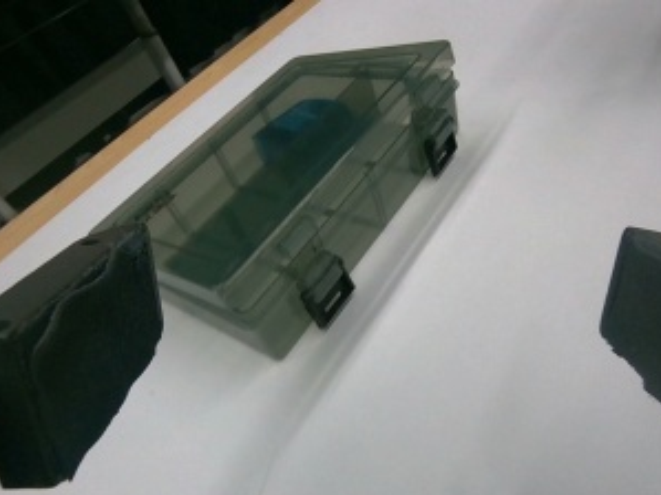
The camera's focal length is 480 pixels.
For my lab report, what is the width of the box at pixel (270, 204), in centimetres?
19.7 centimetres
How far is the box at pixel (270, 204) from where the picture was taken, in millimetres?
285 millimetres
